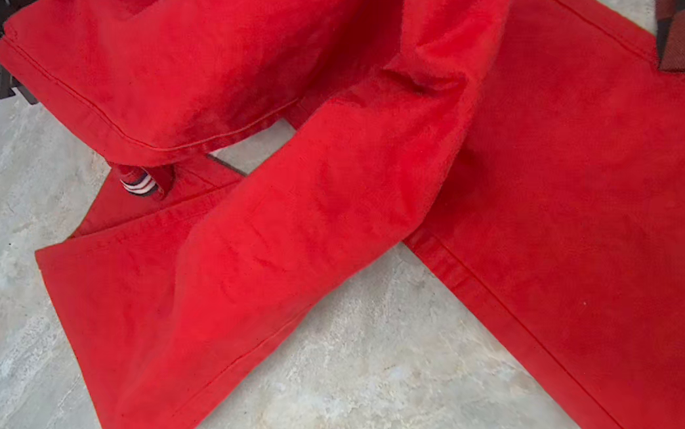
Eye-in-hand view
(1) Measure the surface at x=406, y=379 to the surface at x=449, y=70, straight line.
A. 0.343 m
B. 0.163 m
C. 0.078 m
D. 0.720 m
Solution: B. 0.163 m
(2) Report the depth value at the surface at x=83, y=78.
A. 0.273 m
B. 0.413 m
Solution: A. 0.273 m
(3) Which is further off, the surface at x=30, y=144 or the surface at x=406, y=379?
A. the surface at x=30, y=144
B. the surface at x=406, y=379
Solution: A. the surface at x=30, y=144
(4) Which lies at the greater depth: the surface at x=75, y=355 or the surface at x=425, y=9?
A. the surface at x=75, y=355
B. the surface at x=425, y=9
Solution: A. the surface at x=75, y=355
